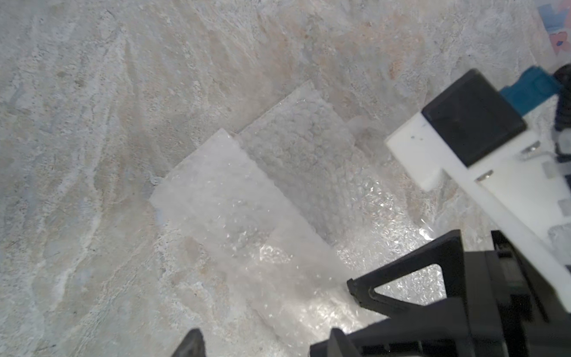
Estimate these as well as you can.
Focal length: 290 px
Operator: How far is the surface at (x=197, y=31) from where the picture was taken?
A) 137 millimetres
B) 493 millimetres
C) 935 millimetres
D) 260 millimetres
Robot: D) 260 millimetres
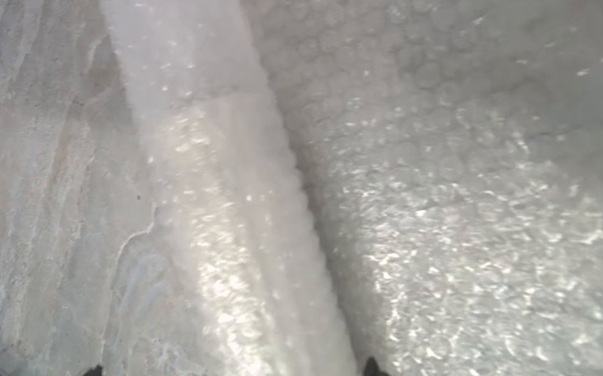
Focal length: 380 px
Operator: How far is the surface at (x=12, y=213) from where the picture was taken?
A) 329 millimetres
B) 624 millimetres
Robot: A) 329 millimetres
